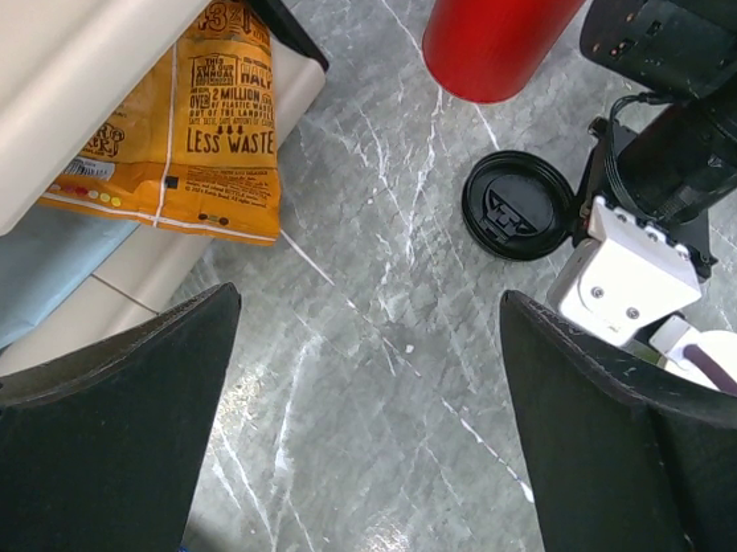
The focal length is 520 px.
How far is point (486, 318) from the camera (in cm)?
41.3
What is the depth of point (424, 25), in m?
0.478
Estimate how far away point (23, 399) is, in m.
0.070
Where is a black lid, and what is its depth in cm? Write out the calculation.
Location: (516, 199)
Edges: (508, 259), (525, 153)
Size in the image = sqrt((525 - 508)^2 + (259 - 153)^2) = 107 px
True size: about 9.0 cm
Depth = focal length * true size / size in the image = 520 * 9.0 / 107 = 43.7 cm
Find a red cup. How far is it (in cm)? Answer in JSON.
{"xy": [502, 11], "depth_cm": 35.8}
